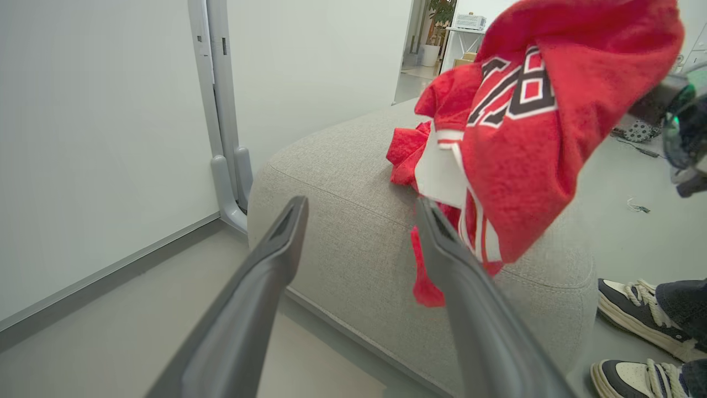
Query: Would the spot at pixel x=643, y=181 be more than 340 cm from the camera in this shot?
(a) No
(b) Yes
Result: (a) No
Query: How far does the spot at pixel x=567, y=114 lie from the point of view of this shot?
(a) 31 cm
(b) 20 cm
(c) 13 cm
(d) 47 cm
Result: (c) 13 cm
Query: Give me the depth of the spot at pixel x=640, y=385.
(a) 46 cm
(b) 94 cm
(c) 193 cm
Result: (a) 46 cm
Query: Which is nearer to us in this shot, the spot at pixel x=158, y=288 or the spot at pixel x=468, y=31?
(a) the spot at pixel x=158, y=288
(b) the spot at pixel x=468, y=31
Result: (a) the spot at pixel x=158, y=288
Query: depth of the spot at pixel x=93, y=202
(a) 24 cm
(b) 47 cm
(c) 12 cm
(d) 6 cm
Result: (b) 47 cm
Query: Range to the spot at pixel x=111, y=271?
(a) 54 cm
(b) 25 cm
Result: (a) 54 cm
